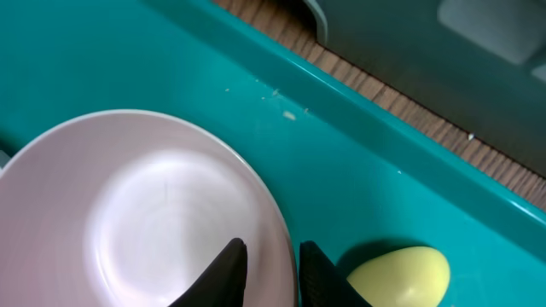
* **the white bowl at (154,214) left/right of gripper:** Left
